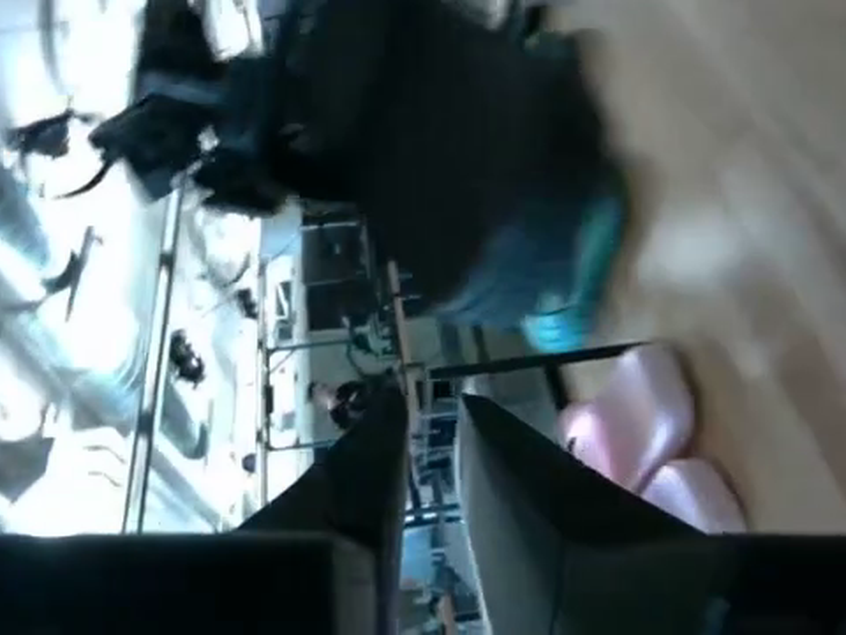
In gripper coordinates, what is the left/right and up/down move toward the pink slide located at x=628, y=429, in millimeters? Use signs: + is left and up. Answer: [-181, -180]
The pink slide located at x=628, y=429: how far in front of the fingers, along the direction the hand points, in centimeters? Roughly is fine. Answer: 30
